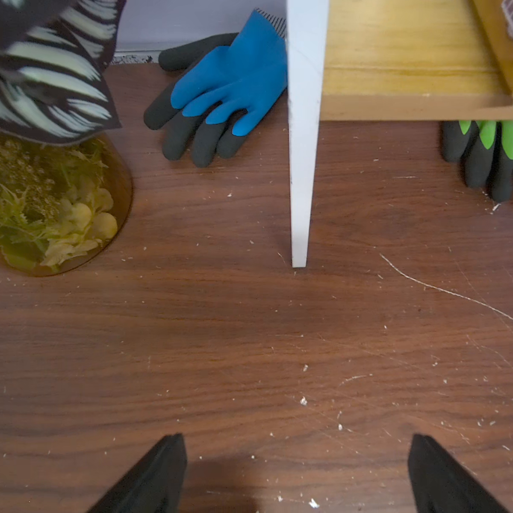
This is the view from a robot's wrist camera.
Closer to the gripper's fingertips: the amber pot near [13, 208] or the blue glove near [226, 89]?
=> the amber pot
Which direction, right or left, would a robot push the green glove near [496, 155] to get it to the blue glove near [226, 89]?
=> left
Hey, if I want the gripper to line up with the green glove near [496, 155], should it head down or up in the picture?
=> up
To end up at the green glove near [496, 155], does the amber pot near [13, 208] have to move farther from the camera or closer to it?
=> farther
